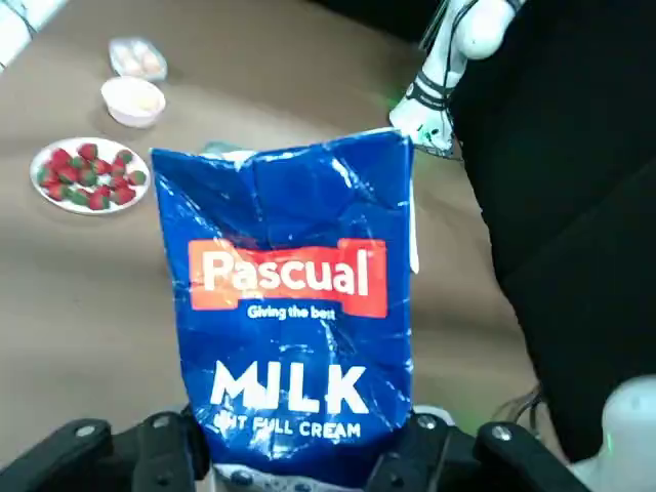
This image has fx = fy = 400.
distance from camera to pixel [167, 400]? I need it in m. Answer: 0.57 m
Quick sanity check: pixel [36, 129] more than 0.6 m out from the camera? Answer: Yes
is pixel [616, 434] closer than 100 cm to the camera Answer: Yes
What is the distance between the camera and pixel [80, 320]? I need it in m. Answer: 0.59 m
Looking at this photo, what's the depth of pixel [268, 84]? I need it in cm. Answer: 111 cm
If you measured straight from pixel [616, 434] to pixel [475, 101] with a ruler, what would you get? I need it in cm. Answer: 103 cm
